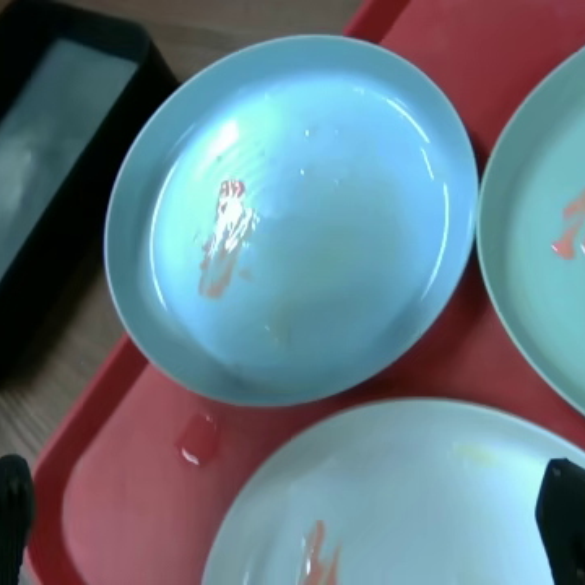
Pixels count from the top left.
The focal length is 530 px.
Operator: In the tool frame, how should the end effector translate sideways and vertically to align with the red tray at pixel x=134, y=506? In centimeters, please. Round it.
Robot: The gripper should go 8 cm left and 14 cm down.
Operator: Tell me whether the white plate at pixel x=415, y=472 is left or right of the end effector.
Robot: right
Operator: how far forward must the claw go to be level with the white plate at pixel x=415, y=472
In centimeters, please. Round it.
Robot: I'd say 9 cm.
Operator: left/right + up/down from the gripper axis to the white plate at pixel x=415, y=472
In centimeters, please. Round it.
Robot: It's 5 cm right and 8 cm down.
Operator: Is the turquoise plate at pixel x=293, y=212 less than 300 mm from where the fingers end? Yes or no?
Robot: yes
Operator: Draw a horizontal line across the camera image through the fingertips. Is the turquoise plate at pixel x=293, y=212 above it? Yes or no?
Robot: Yes.
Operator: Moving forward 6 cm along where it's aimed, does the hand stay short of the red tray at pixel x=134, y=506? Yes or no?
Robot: yes
